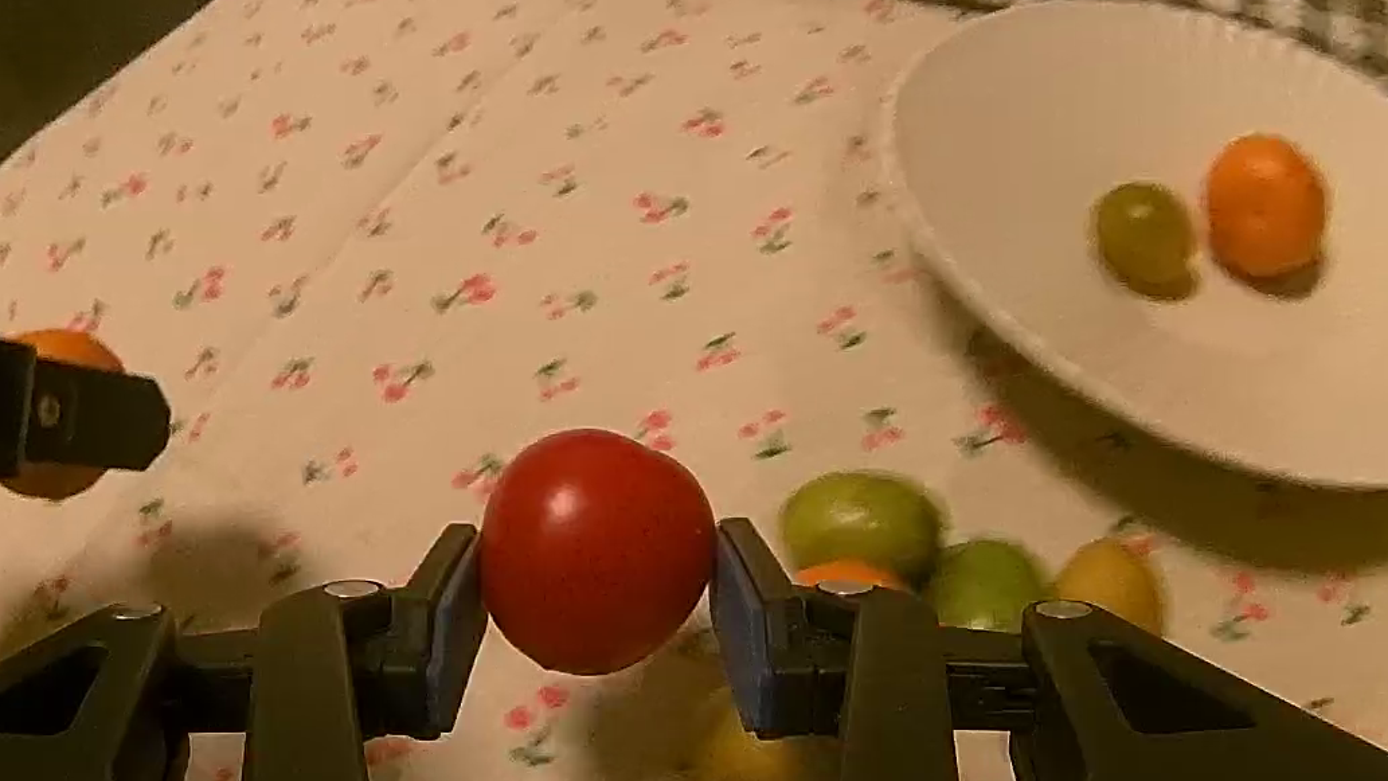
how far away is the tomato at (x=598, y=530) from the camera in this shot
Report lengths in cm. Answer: 12.1
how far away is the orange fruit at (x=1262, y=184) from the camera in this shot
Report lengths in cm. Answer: 24.7
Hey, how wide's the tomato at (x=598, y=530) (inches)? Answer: 1.2
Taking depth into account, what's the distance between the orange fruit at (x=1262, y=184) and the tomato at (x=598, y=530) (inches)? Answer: 9.4
